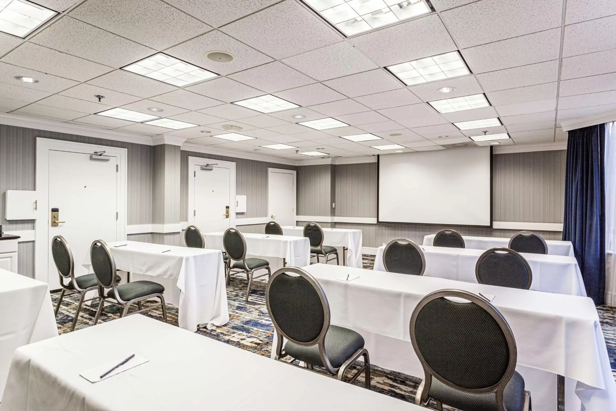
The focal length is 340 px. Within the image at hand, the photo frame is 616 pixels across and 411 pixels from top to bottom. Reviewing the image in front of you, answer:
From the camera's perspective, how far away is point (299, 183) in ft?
33.0

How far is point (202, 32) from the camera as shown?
241 cm

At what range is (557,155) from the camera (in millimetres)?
6754

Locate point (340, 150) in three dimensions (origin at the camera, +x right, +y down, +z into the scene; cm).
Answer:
(75, -126, 782)

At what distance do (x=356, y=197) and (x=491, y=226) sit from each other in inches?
131

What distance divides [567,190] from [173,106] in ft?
19.4

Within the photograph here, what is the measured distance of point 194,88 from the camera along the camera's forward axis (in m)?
3.57

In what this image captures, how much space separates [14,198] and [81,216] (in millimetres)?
922

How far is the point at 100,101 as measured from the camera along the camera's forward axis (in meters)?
4.02

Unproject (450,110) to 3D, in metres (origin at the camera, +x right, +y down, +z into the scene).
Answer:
(1.85, -1.23, 4.47)

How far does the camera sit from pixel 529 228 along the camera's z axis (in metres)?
7.02

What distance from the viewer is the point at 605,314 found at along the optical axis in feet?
14.3

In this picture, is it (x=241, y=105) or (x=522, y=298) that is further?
(x=241, y=105)

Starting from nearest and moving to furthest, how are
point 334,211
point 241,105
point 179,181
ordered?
1. point 241,105
2. point 179,181
3. point 334,211

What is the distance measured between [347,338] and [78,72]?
3250mm

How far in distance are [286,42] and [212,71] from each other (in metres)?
0.90

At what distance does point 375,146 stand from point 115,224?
17.0 ft

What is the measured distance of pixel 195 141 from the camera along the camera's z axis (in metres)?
6.77

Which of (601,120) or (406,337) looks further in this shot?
(601,120)

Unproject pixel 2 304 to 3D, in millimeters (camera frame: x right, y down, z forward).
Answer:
(-1795, 581, 2018)

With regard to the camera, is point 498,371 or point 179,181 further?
point 179,181

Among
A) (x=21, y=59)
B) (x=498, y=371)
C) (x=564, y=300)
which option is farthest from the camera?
(x=21, y=59)

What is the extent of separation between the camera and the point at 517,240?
4.50 m
